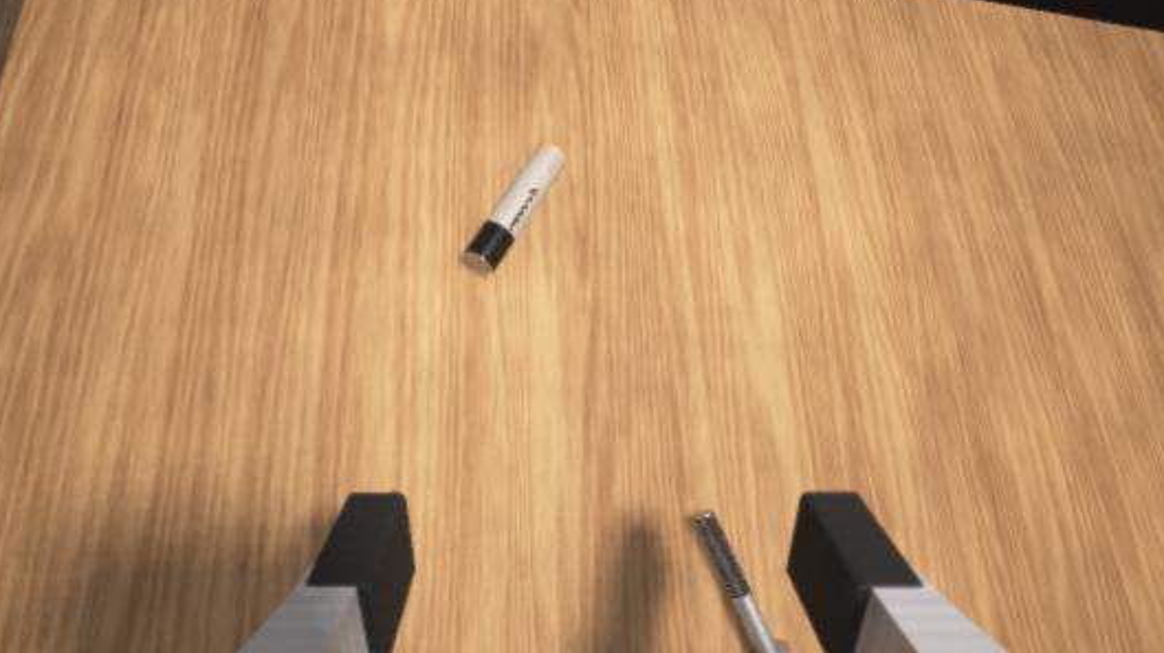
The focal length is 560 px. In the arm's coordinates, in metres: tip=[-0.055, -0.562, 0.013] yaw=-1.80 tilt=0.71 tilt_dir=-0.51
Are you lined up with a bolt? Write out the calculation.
Bolt: pixel (762, 651)
Spot straight below the gripper: (542, 511)
Error right in the image ≈ 0.056 m
Error up in the image ≈ -0.035 m
Image right, in the arm's axes = (cos(yaw), sin(yaw)) = (cos(-1.80), sin(-1.80)) = (-0.227, -0.974)
Image up, in the arm's axes = (-sin(yaw), cos(yaw)) = (0.974, -0.227)
Move = error right × image right + error up × image up = 0.056 × (-0.227, -0.974) + (-0.035) × (0.974, -0.227) = (-0.047, -0.047) m
Target = tip + move = (-0.055, -0.562) + (-0.047, -0.047) = (-0.102, -0.609) m
Length of the move = √((-0.047)² + (-0.047)²) = 0.066 m
Lined up (within 0.02 m)? 0.066 ≥ 0.02, so no
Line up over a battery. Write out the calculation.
Battery: pixel (515, 207)
Spot straight below the gripper: (542, 511)
Error right in the image ≈ -0.010 m
Error up in the image ≈ 0.084 m
Image right, in the arm's axes = (cos(yaw), sin(yaw)) = (cos(-1.80), sin(-1.80)) = (-0.227, -0.974)
Image up, in the arm's axes = (-sin(yaw), cos(yaw)) = (0.974, -0.227)
Move = error right × image right + error up × image up = -0.010 × (-0.227, -0.974) + 0.084 × (0.974, -0.227) = (0.084, -0.009) m
Target = tip + move = (-0.055, -0.562) + (0.084, -0.009) = (0.029, -0.571) m
Length of the move = √(0.084² + (-0.009)²) = 0.084 m
Lined up before the move (within 0.02 m)? 0.084 ≥ 0.02, so no
